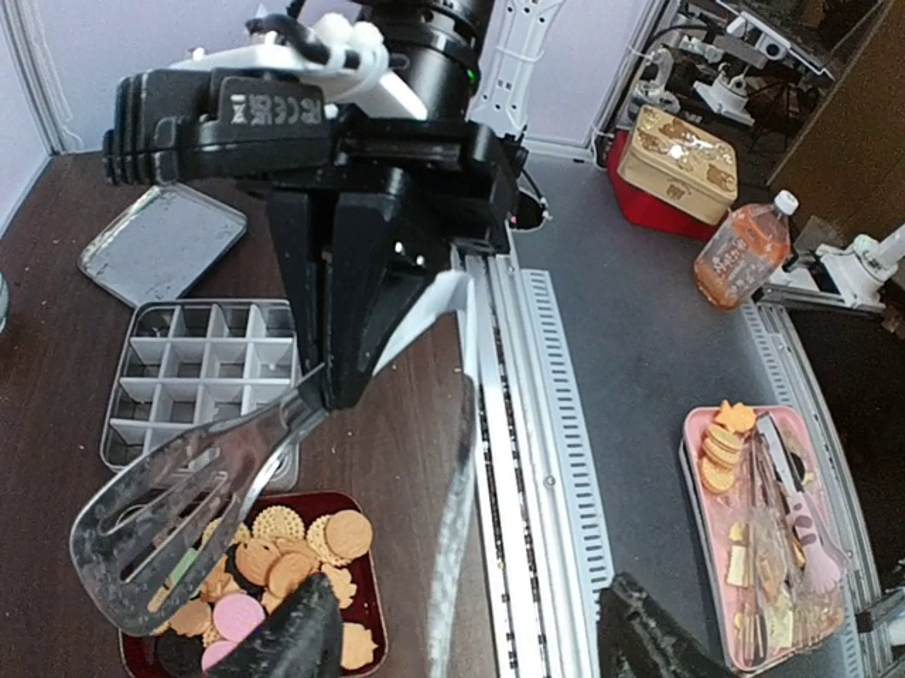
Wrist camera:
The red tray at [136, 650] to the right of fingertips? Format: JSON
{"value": false}

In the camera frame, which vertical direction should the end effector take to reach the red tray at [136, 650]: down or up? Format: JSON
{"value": "down"}

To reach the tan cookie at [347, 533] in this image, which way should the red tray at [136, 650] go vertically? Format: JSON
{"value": "up"}

